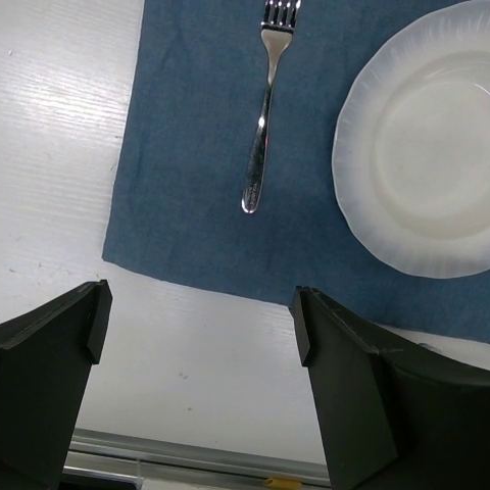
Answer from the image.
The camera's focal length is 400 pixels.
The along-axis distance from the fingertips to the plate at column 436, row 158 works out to 7.7 inches.
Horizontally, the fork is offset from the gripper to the right.
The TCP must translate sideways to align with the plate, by 7.6 inches to the right.
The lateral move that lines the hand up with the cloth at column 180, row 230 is 1.0 inches to the left.
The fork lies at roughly 12.1 inches from the camera.
